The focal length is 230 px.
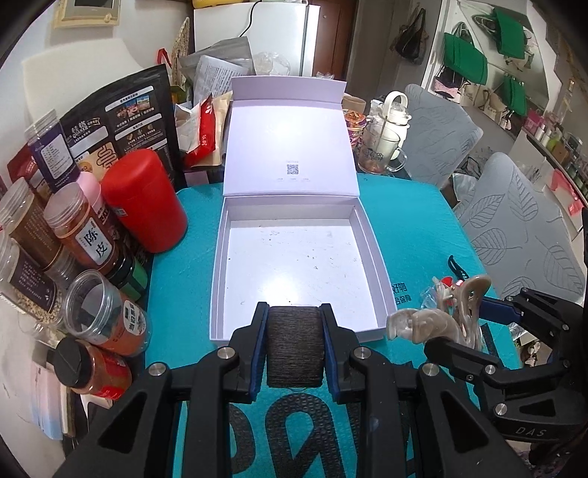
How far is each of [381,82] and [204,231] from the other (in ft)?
10.05

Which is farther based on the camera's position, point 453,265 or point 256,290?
point 453,265

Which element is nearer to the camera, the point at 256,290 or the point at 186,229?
the point at 256,290

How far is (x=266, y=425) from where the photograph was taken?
20.4 cm

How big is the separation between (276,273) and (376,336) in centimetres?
16.7

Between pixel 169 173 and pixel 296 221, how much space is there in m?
0.25

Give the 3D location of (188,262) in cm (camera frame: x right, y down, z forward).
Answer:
(-16.7, 3.7, 33.4)

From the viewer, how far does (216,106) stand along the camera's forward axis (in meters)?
0.39

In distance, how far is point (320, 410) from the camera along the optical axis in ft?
0.72

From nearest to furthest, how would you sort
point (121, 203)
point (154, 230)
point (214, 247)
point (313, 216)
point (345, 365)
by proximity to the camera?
point (345, 365) < point (121, 203) < point (154, 230) < point (214, 247) < point (313, 216)

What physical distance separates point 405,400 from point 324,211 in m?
0.35

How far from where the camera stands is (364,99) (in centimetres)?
282.2

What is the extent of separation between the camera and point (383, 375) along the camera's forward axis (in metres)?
0.06

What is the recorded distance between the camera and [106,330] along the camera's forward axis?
0.17 meters

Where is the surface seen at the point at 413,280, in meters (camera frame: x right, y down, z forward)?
(0.202, 0.069, 0.345)

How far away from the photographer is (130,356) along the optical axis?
0.22m

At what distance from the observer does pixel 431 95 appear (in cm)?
67.8

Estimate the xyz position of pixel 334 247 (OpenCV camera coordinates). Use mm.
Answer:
(66, 14, 371)

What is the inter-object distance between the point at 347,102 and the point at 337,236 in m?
0.60

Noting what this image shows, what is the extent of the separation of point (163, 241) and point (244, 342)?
1.013ft

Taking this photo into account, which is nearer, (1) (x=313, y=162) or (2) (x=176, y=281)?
(2) (x=176, y=281)

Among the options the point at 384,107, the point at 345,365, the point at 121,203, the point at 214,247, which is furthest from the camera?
the point at 384,107

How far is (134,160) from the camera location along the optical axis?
254 mm
